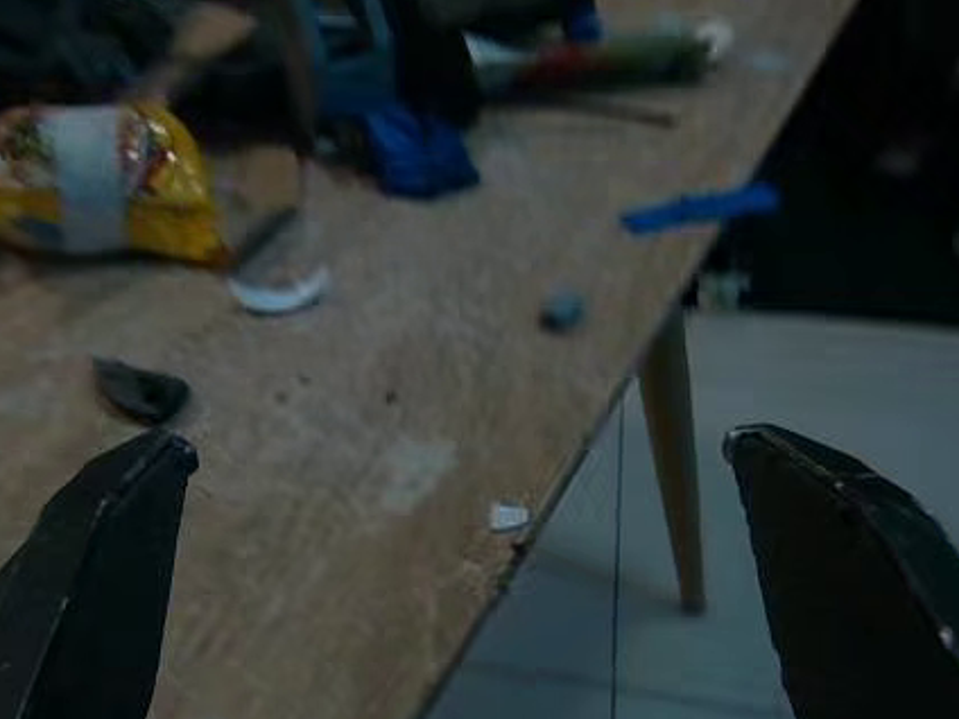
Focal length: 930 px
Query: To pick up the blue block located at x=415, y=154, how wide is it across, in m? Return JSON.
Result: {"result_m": 0.048}
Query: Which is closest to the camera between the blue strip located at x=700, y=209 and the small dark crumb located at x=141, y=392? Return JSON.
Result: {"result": "small dark crumb"}
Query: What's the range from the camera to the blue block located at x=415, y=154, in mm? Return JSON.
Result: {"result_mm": 426}
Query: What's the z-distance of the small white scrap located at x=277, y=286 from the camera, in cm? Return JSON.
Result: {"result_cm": 37.6}
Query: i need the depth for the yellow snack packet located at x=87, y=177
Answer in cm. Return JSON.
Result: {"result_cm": 36.3}
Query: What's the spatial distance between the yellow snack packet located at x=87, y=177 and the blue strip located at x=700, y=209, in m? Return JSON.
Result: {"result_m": 0.255}
